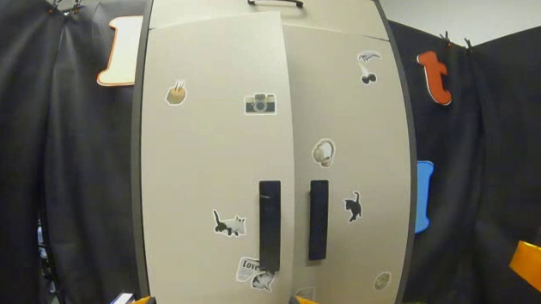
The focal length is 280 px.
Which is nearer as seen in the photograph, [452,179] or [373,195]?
[373,195]

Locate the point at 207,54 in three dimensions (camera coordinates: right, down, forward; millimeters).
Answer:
(-86, -164, 372)

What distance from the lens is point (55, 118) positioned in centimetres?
64.9

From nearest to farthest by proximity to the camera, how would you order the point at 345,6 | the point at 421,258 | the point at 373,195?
the point at 373,195
the point at 345,6
the point at 421,258

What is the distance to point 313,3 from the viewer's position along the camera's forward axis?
20.65 inches

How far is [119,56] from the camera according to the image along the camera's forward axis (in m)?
0.730

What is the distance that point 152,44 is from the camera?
40.0cm

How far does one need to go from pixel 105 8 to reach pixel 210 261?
1.021 meters

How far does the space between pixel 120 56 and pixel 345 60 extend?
0.678 metres

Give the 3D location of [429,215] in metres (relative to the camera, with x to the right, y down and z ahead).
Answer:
(0.602, 0.242, 0.873)

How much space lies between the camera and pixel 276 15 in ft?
1.173

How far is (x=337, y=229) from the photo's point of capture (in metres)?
0.405

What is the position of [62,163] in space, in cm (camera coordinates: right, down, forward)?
(-60.8, 2.1, 64.0)

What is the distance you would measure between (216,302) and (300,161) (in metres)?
0.263

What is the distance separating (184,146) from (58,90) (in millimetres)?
667

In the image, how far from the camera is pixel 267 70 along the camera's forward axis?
0.352 metres

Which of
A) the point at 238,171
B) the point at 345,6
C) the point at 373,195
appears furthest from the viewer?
the point at 345,6

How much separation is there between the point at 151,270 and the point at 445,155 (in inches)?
41.42

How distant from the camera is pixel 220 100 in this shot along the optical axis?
1.177ft

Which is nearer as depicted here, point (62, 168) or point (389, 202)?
point (389, 202)

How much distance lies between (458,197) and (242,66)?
1021mm

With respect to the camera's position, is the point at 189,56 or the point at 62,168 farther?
the point at 62,168

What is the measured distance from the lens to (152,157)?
1.202 feet
